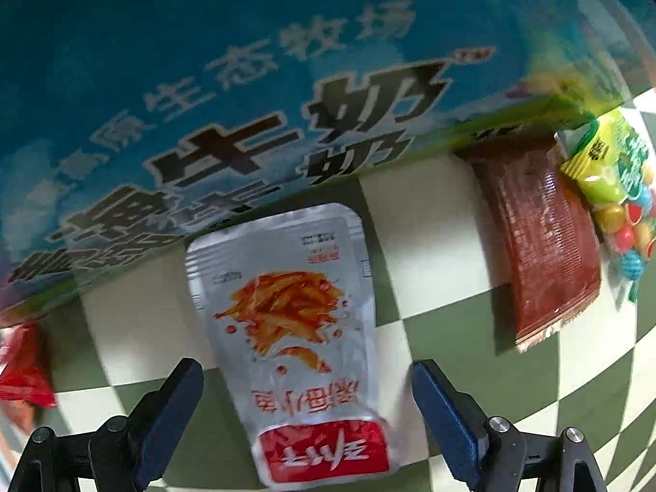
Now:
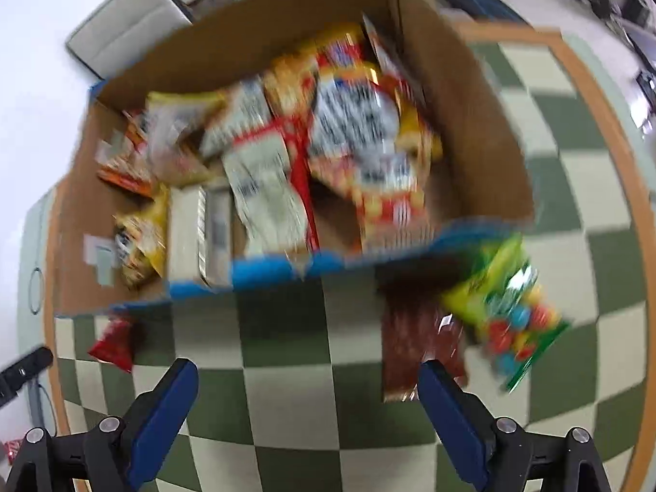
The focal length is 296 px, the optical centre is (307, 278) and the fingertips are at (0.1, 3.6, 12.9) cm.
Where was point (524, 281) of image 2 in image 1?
[638, 149]
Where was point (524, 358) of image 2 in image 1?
[650, 255]
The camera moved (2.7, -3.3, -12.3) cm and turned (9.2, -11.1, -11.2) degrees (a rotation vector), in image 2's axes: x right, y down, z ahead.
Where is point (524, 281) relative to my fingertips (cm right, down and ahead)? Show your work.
Match in image 1: (638, 149)
Lens distortion: too large to triangulate
Estimated depth ≈ 18.1 cm
Right of the camera ≈ 16.6 cm
Down from the camera ≈ 0.2 cm
From the fingertips = (right, down, depth) − fingertips = (16.6, 0.2, 18.1) − (0.1, 3.6, 12.9) = (16.5, -3.4, 5.2) cm
Between the fingers? no
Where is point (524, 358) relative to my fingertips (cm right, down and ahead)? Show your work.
Match in image 1: (650, 255)
Lens distortion: too large to triangulate
Estimated depth ≈ 17.8 cm
Right of the camera ≈ 16.8 cm
Down from the camera ≈ 6.2 cm
From the fingertips = (right, down, depth) − fingertips = (16.8, 6.2, 17.8) − (0.1, 3.6, 12.9) = (16.7, 2.6, 4.9) cm
Between the fingers? no
